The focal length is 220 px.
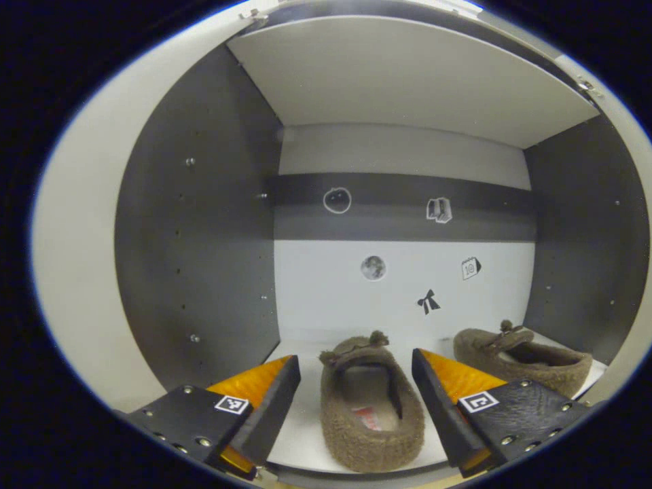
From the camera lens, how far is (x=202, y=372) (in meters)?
0.144

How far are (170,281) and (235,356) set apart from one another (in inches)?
5.83

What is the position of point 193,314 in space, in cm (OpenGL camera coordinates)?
(-11.6, -6.7, -15.3)

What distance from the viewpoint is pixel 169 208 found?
0.126 meters

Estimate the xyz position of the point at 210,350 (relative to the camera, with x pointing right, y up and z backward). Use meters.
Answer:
(-0.117, -0.116, -0.168)

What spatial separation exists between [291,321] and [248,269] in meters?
0.145

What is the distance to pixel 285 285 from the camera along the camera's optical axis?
343 mm

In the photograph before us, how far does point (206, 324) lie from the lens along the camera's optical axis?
0.560ft

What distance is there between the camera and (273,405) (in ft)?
0.276

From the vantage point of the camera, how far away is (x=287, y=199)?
33.3 centimetres

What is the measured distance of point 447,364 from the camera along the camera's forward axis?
0.336ft

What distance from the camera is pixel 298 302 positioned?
34.3cm

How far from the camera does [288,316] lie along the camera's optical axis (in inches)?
13.71

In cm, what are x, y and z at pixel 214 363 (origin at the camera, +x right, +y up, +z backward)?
(-11.7, -13.5, -16.9)
